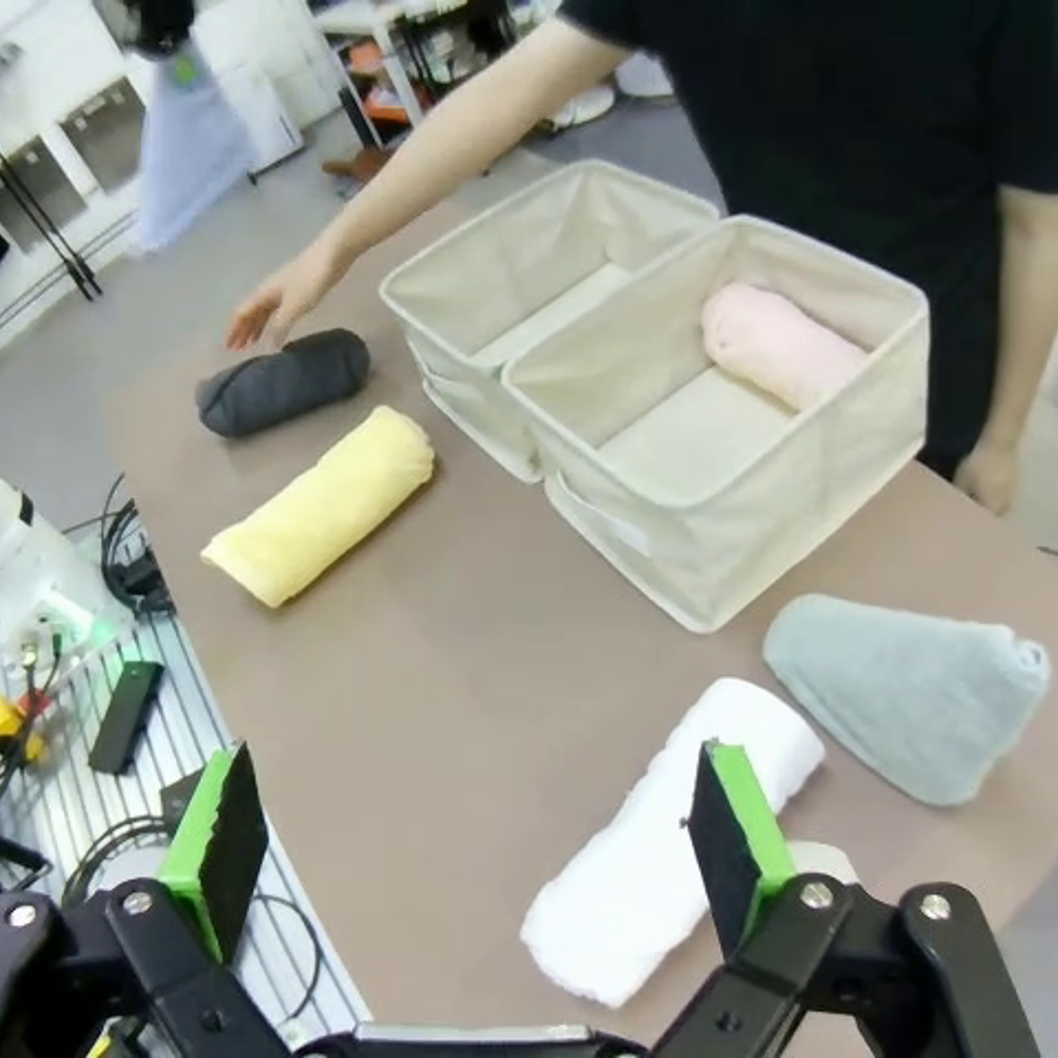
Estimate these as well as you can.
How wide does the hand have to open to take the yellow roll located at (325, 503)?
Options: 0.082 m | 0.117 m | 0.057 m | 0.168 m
0.082 m
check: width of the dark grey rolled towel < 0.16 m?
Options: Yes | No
Yes
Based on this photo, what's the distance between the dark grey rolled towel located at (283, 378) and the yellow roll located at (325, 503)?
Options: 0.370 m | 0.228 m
0.228 m
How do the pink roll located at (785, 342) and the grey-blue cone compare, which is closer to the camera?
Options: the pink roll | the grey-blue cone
the grey-blue cone
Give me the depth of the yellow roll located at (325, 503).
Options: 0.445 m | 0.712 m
0.712 m
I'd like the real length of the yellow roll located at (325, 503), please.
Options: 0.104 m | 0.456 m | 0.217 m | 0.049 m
0.217 m
